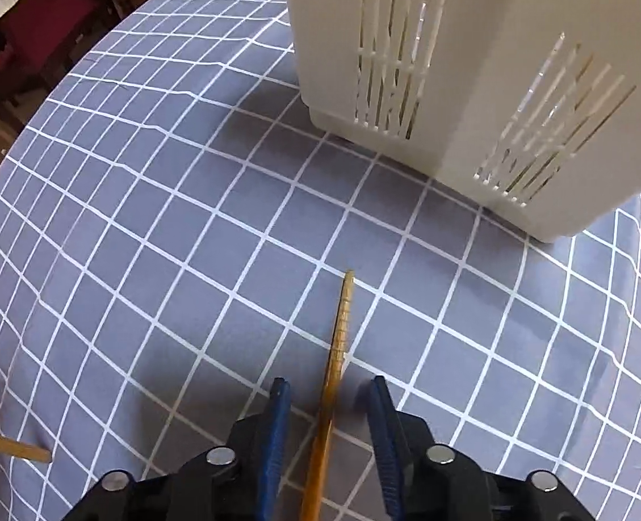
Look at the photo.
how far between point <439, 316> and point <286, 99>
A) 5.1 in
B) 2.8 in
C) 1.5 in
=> A) 5.1 in
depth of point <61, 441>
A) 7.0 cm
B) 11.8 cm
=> B) 11.8 cm
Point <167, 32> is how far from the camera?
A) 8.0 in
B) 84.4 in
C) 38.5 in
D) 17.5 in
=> A) 8.0 in
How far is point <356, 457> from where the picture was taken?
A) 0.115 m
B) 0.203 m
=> A) 0.115 m
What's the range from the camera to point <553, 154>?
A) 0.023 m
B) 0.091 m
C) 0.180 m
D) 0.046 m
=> B) 0.091 m
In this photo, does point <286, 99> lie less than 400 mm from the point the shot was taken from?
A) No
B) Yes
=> B) Yes
